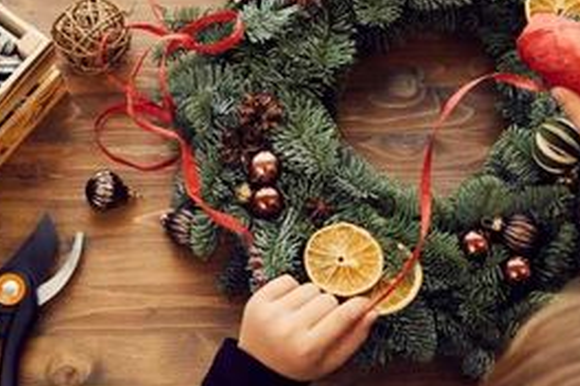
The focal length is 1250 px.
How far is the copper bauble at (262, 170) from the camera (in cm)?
121.6
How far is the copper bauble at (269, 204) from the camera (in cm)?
121.3
